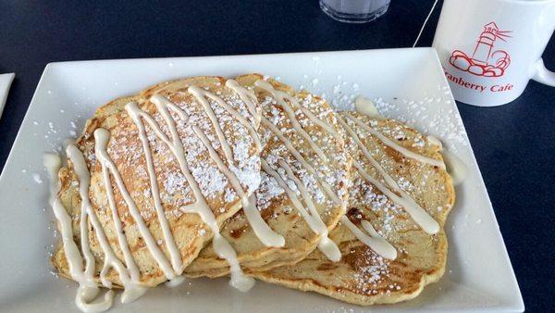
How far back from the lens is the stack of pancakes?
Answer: ~450 millimeters.
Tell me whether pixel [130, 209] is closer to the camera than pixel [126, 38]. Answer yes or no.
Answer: Yes.
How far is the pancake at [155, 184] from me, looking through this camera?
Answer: ~449 millimeters.
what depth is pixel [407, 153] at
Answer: ~488 millimeters.
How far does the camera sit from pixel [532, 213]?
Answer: ~482 millimeters.
